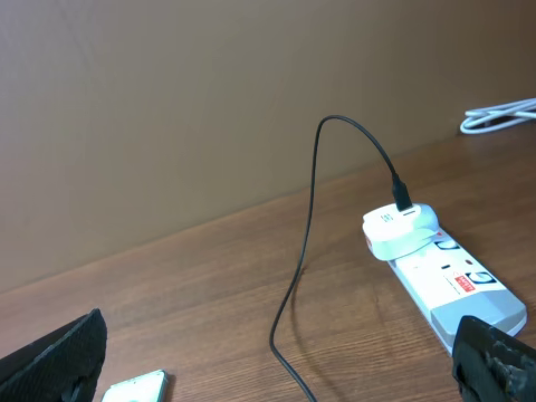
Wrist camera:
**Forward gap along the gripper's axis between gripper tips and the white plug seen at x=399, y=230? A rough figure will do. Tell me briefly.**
Estimated 23 centimetres.

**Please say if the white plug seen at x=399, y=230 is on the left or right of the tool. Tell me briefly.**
Right for the white plug seen at x=399, y=230.

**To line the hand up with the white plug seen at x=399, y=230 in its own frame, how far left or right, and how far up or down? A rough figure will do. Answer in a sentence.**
Move 11 centimetres to the right and 10 centimetres down.

